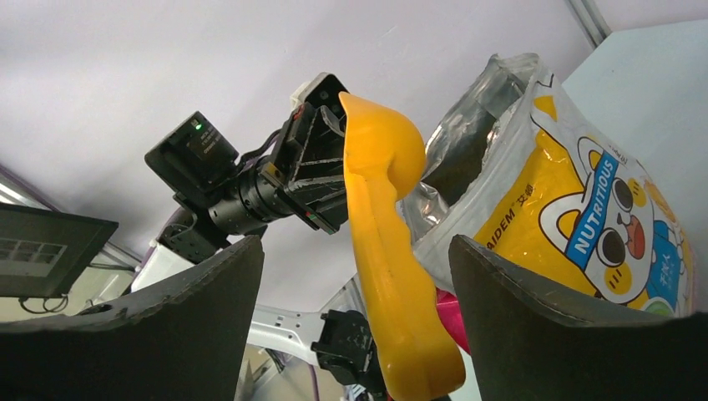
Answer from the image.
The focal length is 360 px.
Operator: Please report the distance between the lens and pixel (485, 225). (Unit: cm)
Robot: 24
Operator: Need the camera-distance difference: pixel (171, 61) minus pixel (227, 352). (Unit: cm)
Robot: 55
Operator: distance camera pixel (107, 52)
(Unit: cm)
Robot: 63
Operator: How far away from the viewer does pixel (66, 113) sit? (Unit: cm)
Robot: 65
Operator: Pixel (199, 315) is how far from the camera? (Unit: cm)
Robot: 9
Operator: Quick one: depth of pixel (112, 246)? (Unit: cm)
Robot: 73
